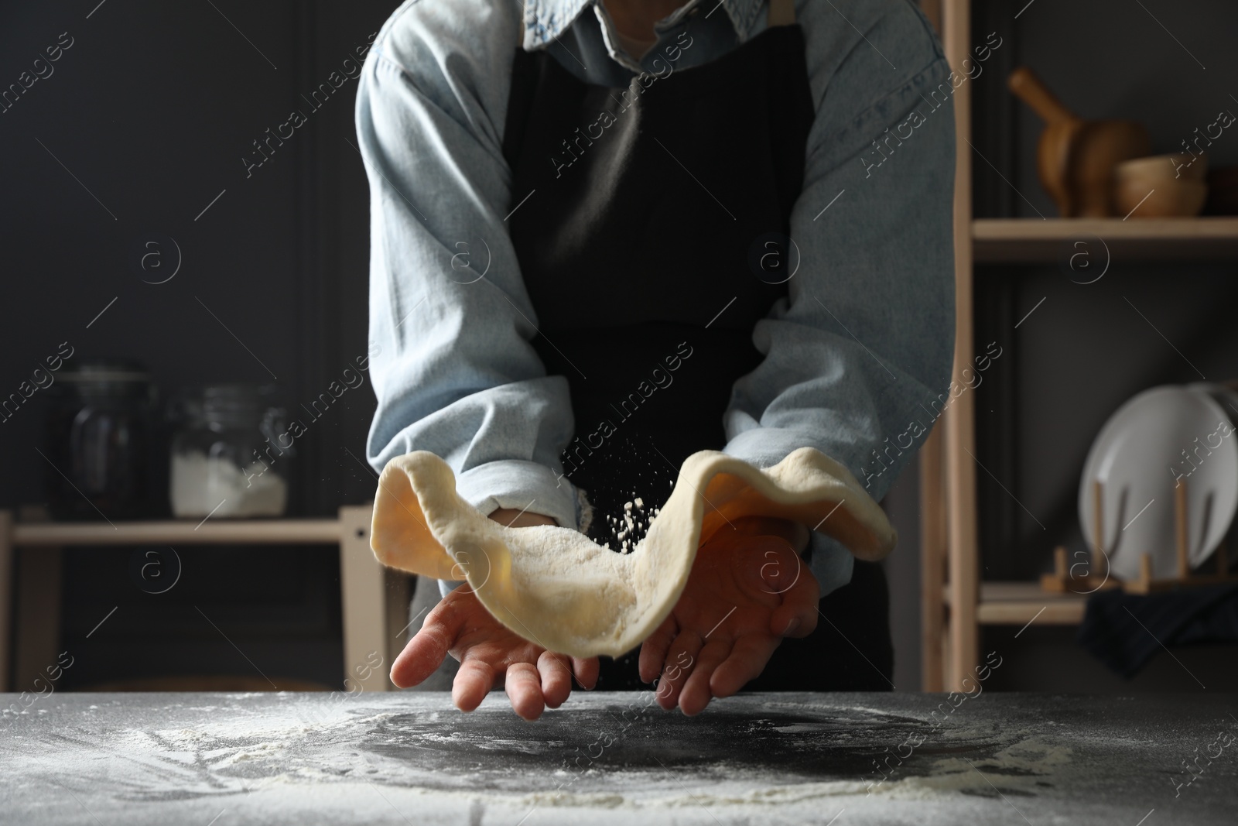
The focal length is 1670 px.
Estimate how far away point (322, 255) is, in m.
2.009
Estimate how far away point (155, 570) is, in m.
1.986
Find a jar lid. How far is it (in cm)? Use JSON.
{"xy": [105, 371], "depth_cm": 187.1}
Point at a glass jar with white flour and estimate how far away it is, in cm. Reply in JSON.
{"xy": [229, 454], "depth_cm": 186.1}
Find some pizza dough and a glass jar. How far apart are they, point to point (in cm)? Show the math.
Pizza dough: at (593, 574), depth ≈ 107.5 cm
Glass jar: at (99, 440), depth ≈ 185.8 cm
Offset in the image plane ≈ 56.5 cm
Depth offset = 185.8 − 107.5 = 78.3 cm
Straight-line distance = √(offset in the image plane² + depth offset²) = √(56.5² + 78.3²) = 96.6 cm
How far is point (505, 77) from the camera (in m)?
1.282
